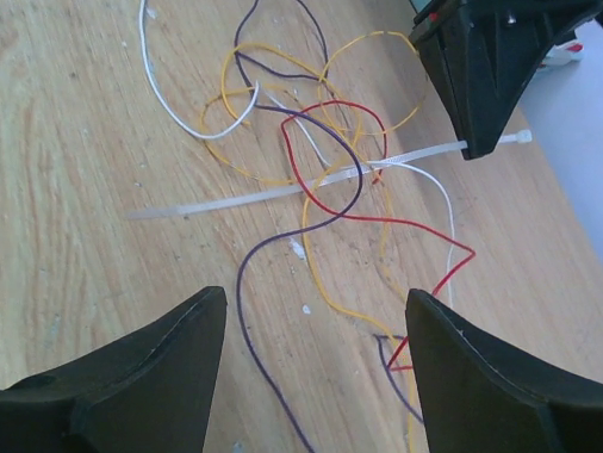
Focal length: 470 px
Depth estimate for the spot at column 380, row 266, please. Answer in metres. 0.304 metres
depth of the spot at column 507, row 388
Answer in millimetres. 72 millimetres
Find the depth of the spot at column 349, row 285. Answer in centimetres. 28.0 centimetres
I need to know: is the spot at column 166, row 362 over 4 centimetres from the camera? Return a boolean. true
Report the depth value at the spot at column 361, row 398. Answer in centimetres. 24.9 centimetres
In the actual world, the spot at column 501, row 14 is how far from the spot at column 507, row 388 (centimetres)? 25.2 centimetres
